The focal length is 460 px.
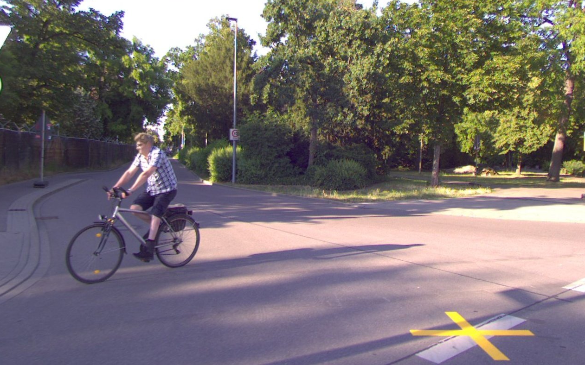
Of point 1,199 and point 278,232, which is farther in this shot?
point 1,199

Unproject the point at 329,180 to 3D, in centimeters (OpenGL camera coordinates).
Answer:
(170, 10, -2123)

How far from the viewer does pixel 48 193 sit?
16.7m

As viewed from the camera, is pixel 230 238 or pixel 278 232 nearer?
pixel 230 238

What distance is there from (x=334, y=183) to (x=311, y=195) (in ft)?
11.4

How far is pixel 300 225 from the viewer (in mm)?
10184

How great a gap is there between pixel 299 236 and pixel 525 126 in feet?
135

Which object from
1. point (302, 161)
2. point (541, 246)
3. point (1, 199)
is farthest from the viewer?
point (302, 161)

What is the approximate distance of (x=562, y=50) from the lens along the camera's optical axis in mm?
27708

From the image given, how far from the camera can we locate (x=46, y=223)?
1030 centimetres

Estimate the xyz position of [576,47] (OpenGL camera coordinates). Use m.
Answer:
(14.82, 6.81, -23.60)

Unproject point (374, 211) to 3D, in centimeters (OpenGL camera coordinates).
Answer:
(245, -83, -1379)

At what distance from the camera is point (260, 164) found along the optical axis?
2389 centimetres

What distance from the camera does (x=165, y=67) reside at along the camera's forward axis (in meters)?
71.0

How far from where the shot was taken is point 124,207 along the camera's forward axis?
19.2 ft

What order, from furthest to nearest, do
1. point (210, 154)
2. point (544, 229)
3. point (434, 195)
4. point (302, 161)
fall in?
1. point (210, 154)
2. point (302, 161)
3. point (434, 195)
4. point (544, 229)

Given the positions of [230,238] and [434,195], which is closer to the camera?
[230,238]

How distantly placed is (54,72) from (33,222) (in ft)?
68.6

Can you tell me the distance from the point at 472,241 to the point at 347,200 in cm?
842

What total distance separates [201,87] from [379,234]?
29.4m

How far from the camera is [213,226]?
9.89 m

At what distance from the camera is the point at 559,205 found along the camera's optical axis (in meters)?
16.3

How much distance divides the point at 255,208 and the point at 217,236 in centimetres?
483
